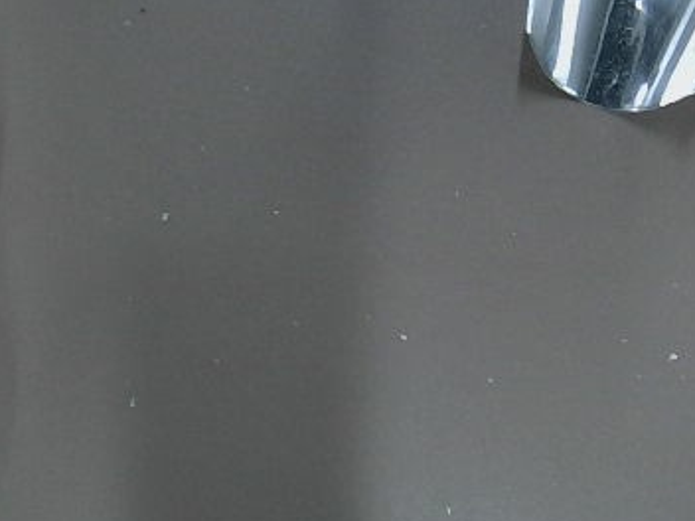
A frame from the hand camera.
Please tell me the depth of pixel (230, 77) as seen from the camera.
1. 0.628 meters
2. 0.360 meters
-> 2.
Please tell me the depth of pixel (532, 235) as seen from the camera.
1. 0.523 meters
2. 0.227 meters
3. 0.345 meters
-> 3.
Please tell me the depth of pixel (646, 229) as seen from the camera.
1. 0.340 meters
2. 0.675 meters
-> 1.
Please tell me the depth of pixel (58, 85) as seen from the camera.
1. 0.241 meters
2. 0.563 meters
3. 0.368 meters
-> 3.
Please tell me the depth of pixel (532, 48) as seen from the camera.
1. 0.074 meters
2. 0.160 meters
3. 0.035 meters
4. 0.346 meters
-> 4.
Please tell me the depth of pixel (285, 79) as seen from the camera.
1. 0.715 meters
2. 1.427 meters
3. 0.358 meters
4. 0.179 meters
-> 3.
